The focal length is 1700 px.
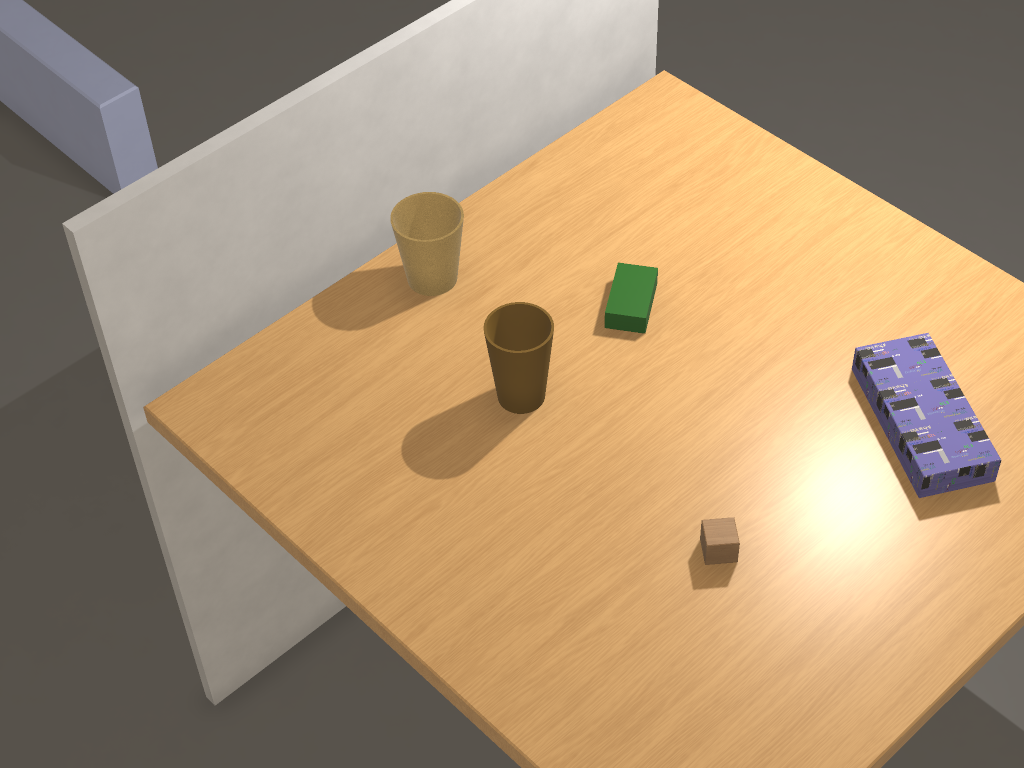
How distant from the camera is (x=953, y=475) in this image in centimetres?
176.7

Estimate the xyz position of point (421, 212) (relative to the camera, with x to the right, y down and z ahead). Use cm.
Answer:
(-10.6, -20.1, 199.3)

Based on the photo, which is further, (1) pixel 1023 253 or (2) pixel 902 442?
(1) pixel 1023 253

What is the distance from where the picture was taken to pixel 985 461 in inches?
69.56

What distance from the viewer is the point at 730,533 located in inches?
67.65

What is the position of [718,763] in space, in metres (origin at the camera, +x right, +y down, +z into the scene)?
(0.192, 0.353, 1.583)

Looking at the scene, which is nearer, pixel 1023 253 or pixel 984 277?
pixel 984 277

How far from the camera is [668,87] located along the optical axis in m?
2.254

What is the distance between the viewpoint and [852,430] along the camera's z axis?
6.064 feet

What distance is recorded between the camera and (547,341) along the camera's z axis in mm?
1798

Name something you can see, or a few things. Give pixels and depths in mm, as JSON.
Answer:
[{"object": "cup", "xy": [519, 368], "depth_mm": 1810}, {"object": "box", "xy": [925, 415], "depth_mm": 1811}]

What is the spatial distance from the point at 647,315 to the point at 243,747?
0.878 metres

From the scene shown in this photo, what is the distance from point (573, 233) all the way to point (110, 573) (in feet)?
3.124

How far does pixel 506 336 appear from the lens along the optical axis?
1.862 metres

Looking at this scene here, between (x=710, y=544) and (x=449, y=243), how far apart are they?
1.571 feet

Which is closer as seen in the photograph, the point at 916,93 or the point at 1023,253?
the point at 1023,253

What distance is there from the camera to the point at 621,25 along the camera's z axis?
2.200m

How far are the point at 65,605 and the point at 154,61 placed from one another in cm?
130.7
